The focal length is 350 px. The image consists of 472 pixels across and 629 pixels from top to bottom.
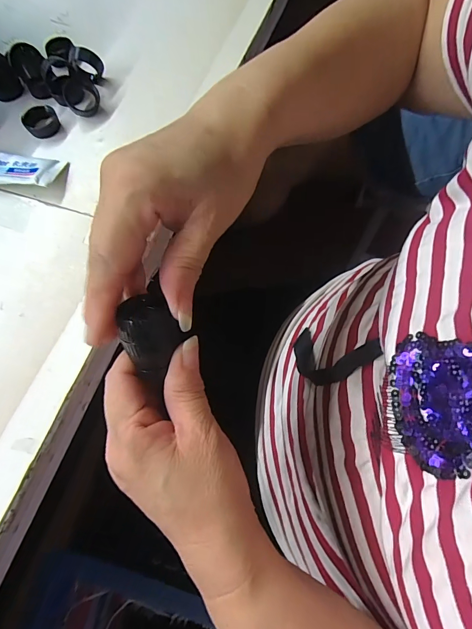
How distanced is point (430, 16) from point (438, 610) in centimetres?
34.2

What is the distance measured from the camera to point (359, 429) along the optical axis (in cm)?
22.8

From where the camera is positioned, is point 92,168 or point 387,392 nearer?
point 387,392

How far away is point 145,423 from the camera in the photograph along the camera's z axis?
173 millimetres

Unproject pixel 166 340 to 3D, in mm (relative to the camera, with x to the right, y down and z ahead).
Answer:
(-39, 15, 196)

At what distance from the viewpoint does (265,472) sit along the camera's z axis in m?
0.323

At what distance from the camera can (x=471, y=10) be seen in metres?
0.207

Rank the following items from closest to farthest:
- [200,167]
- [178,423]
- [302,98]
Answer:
[200,167] < [178,423] < [302,98]

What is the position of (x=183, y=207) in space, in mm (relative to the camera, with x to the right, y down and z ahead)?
(-24, -49, 159)

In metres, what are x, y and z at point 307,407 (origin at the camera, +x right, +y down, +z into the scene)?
(0.059, 0.077, 0.284)

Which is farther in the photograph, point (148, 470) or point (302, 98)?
point (302, 98)

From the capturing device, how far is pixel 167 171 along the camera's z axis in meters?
0.149

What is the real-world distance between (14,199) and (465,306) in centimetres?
32.8

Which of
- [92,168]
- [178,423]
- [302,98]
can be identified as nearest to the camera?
[178,423]

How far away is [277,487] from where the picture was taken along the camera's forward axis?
1.018ft

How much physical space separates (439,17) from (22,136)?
333mm

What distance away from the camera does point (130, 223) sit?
150 mm

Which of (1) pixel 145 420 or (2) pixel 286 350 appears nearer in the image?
(1) pixel 145 420

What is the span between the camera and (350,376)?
24.1cm

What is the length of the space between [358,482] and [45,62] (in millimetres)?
423

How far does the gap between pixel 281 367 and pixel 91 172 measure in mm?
245

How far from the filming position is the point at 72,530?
54.5 centimetres

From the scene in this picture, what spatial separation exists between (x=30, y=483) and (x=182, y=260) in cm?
16.7
